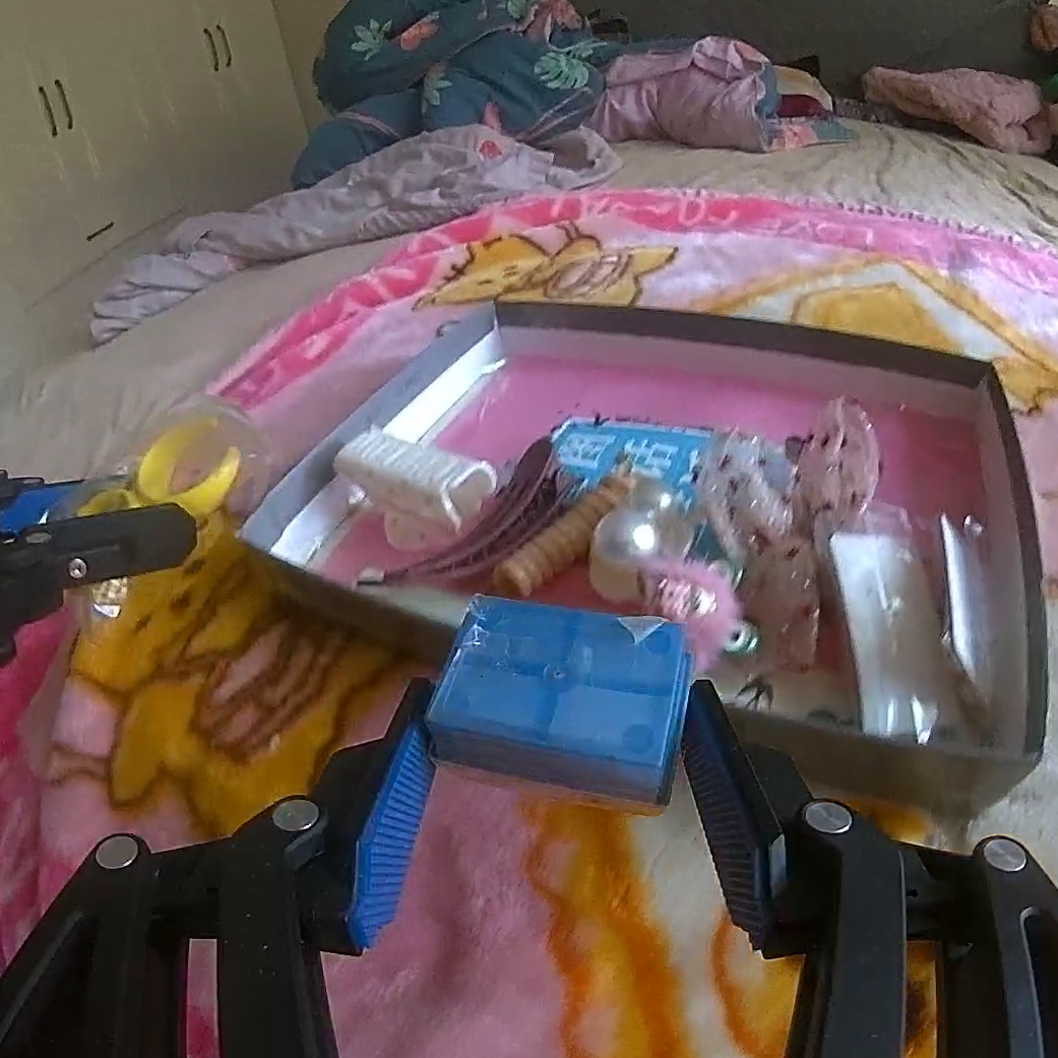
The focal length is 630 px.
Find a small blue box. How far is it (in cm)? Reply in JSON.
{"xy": [557, 697], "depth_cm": 10.1}
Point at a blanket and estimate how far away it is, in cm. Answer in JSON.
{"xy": [427, 179], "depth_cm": 81.4}
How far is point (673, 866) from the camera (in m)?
0.159
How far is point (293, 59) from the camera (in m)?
1.985
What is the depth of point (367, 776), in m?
0.084
